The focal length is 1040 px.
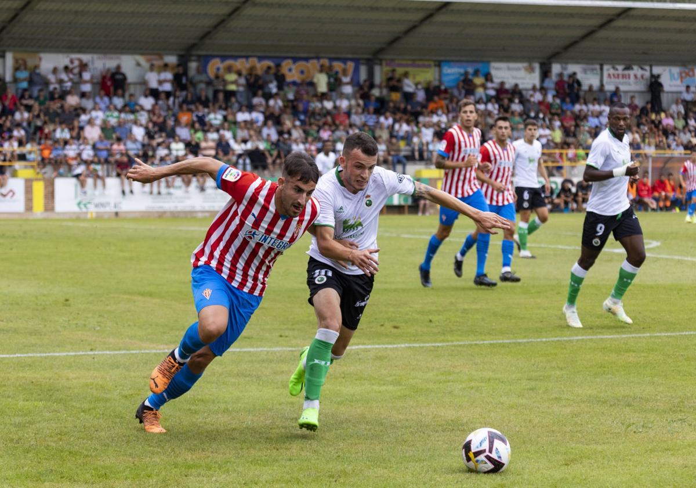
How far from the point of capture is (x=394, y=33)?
44781 mm

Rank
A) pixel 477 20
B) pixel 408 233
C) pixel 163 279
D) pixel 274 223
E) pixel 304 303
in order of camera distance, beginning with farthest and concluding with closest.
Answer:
pixel 477 20 > pixel 408 233 > pixel 163 279 > pixel 304 303 > pixel 274 223

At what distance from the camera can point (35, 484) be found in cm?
530

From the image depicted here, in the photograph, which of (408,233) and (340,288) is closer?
(340,288)

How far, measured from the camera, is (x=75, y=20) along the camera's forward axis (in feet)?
129

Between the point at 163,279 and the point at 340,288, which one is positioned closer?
the point at 340,288

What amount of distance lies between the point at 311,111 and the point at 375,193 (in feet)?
116

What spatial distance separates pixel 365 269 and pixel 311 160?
785 mm

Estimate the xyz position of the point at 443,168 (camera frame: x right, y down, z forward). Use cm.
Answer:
(144, -112, 1552)

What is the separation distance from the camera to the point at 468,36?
46.0 m

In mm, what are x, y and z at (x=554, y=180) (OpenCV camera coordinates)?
(8203, -2497, 41188)

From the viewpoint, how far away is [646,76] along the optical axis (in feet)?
170

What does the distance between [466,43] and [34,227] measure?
25.1 meters

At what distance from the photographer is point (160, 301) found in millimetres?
13672

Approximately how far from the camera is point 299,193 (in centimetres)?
655

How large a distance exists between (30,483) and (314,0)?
36.5 metres

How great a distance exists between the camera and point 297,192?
6.56 metres

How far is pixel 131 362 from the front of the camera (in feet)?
30.3

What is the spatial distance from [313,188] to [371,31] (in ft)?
127

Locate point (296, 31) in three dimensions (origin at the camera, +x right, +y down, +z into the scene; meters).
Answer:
(-2.14, -8.82, 43.19)

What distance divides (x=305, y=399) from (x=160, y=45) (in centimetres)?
3808

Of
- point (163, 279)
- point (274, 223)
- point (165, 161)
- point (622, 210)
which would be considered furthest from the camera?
point (165, 161)

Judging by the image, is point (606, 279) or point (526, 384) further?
point (606, 279)
